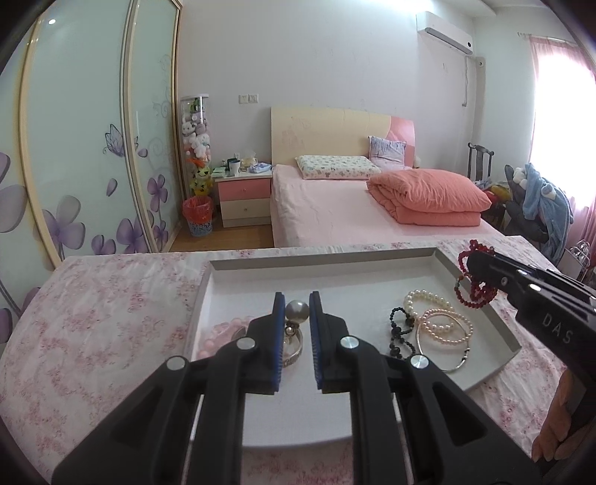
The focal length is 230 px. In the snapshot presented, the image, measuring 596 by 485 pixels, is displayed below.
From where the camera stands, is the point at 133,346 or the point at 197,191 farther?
the point at 197,191

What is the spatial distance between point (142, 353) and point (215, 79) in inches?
85.27

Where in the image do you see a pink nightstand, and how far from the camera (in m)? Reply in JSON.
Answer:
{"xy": [244, 199], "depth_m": 1.831}

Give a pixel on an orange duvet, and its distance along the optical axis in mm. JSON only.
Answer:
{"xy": [428, 195], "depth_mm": 1028}

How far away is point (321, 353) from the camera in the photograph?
73 mm

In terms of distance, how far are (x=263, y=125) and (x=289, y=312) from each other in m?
2.089

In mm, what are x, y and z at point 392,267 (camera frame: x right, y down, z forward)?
(133, 33, 299)

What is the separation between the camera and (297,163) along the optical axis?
2.005 meters

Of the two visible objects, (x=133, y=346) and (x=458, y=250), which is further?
(x=458, y=250)

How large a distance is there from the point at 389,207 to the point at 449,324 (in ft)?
3.728

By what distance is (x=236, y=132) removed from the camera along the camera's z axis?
1.858 meters

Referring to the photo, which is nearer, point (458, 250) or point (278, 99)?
point (458, 250)

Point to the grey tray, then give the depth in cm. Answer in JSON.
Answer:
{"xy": [321, 263], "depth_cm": 28.7}

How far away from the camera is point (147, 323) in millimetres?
211

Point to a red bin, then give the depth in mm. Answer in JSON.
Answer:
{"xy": [196, 214], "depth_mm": 1703}

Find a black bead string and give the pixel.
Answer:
[401, 332]

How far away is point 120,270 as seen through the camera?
0.286 meters

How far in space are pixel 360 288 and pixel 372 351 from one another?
21.4cm

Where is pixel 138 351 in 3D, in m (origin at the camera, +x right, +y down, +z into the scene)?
(-0.166, 0.113, 0.178)

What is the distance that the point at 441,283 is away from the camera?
27.9 cm

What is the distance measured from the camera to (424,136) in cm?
209.7

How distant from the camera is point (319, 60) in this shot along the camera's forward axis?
62.96 inches

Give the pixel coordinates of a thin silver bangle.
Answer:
(447, 353)
